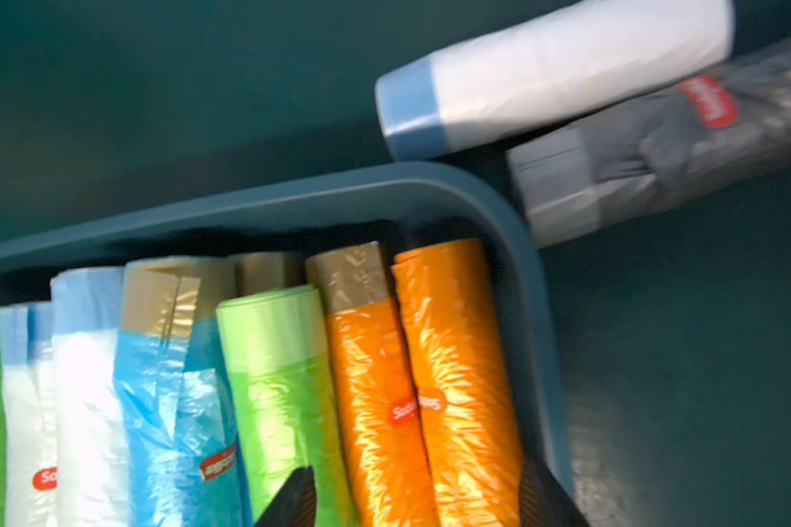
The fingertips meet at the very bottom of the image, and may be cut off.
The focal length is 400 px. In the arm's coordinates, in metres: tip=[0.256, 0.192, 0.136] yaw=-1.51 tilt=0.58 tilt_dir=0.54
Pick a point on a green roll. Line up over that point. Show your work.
Green roll: pixel (273, 330)
Going straight down, the gripper lands at: (467, 403)
Gap right in the image ≈ -0.081 m
Gap up in the image ≈ 0.030 m
Image right, in the arm's axes = (cos(yaw), sin(yaw)) = (cos(-1.51), sin(-1.51)) = (0.061, -0.998)
Image up, in the arm's axes = (-sin(yaw), cos(yaw)) = (0.998, 0.061)
Move = gap right * image right + gap up * image up = -0.081 * (0.061, -0.998) + 0.030 * (0.998, 0.061) = (0.025, 0.083) m
Goal = tip + move = (0.256, 0.192) + (0.025, 0.083) = (0.281, 0.275) m
Length of the move = sqrt(0.025^2 + 0.083^2) = 0.087 m
Already lined up (within 0.02 m)? 0.087 >= 0.02, so no
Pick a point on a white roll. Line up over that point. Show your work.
White roll: pixel (544, 71)
Going straight down, the gripper lands at: (467, 403)
Gap right in the image ≈ 0.035 m
Gap up in the image ≈ 0.141 m
Image right, in the arm's axes = (cos(yaw), sin(yaw)) = (cos(-1.51), sin(-1.51)) = (0.061, -0.998)
Image up, in the arm's axes = (-sin(yaw), cos(yaw)) = (0.998, 0.061)
Move = gap right * image right + gap up * image up = 0.035 * (0.061, -0.998) + 0.141 * (0.998, 0.061) = (0.143, -0.026) m
Goal = tip + move = (0.256, 0.192) + (0.143, -0.026) = (0.399, 0.166) m
Length of the move = sqrt(0.143^2 + (-0.026)^2) = 0.145 m
Already lined up (within 0.02 m)? 0.145 >= 0.02, so no
